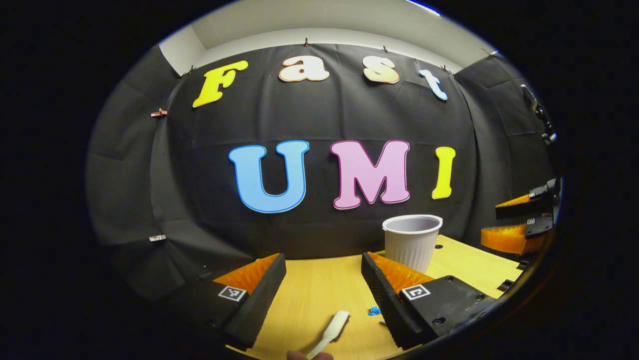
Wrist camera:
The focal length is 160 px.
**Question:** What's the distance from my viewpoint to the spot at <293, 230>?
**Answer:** 598 mm.

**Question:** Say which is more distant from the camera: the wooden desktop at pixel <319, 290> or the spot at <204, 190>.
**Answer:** The spot at <204, 190>.

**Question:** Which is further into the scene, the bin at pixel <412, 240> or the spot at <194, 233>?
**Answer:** The spot at <194, 233>.

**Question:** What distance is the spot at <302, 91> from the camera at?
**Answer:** 542 mm.

